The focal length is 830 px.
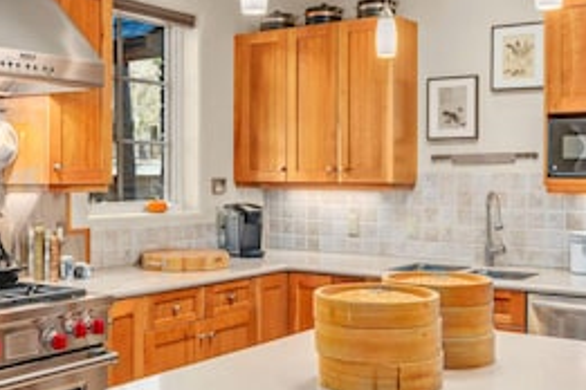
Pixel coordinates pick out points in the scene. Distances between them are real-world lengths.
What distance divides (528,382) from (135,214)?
3125 mm

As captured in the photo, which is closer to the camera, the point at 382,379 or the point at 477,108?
the point at 382,379

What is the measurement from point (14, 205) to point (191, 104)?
150cm

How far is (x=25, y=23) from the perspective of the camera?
3.33 metres

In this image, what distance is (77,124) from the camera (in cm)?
387

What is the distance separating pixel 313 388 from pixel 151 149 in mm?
3305

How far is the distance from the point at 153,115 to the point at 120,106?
0.26 meters

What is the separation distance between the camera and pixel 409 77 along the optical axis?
482cm

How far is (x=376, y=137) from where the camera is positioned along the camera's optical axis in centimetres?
473

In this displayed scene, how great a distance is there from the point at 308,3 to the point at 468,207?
5.57 ft

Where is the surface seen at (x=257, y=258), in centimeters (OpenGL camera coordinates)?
(-21, -37, -488)

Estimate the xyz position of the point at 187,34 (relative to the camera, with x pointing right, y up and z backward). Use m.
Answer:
(-0.65, 0.99, -5.03)

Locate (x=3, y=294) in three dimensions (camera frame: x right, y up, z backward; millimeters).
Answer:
(-1146, -393, -3244)

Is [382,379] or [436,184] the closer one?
[382,379]

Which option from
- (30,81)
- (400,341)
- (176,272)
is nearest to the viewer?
(400,341)

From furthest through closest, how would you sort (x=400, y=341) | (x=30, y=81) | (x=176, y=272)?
(x=176, y=272) > (x=30, y=81) > (x=400, y=341)

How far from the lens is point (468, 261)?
15.4 ft

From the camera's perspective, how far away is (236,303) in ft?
14.0

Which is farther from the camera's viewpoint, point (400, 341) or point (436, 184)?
point (436, 184)

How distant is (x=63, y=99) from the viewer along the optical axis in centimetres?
385

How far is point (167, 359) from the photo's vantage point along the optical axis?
3.90 metres

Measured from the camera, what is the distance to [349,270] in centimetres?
432

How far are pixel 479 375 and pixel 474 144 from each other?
114 inches
